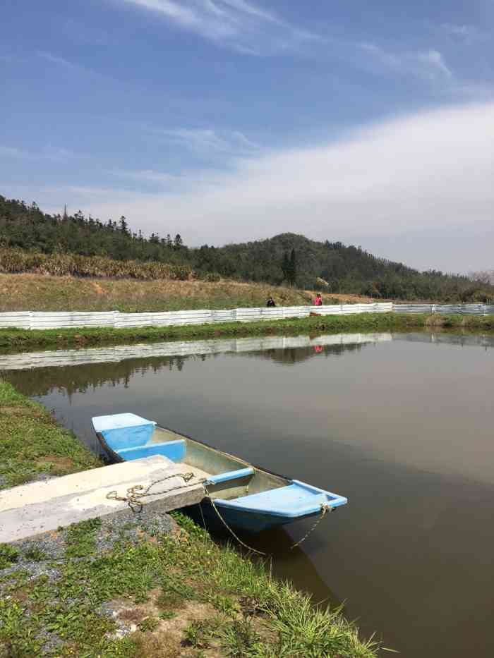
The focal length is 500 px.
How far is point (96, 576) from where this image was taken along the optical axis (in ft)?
15.3

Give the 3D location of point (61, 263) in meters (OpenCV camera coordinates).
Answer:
(-15.23, -5.38, 40.72)

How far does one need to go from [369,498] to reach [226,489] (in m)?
2.15

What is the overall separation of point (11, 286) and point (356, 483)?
33.6 m

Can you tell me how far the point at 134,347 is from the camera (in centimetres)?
2492

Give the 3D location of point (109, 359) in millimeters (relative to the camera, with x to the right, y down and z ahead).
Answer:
(-5804, 1283, 21016)

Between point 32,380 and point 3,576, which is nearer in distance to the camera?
point 3,576

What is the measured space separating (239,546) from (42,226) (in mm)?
54843

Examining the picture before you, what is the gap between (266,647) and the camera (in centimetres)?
381

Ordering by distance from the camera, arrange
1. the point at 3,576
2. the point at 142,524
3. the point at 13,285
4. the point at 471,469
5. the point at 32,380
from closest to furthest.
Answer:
the point at 3,576 < the point at 142,524 < the point at 471,469 < the point at 32,380 < the point at 13,285

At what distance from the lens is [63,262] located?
134ft

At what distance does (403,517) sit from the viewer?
679cm

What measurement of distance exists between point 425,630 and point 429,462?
444 centimetres

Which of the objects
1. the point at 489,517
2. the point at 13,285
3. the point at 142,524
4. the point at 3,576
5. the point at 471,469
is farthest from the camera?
the point at 13,285

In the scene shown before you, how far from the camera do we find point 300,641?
12.8ft

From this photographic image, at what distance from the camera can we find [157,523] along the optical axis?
5816mm

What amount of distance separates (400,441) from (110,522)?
20.5 ft

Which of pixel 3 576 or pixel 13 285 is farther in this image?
pixel 13 285

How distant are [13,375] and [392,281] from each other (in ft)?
208

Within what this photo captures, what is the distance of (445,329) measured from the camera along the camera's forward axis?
115 ft

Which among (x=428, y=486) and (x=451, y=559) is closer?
(x=451, y=559)

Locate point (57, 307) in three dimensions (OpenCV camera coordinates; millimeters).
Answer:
(-12950, -1447, 33969)

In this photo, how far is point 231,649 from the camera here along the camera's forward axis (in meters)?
3.79
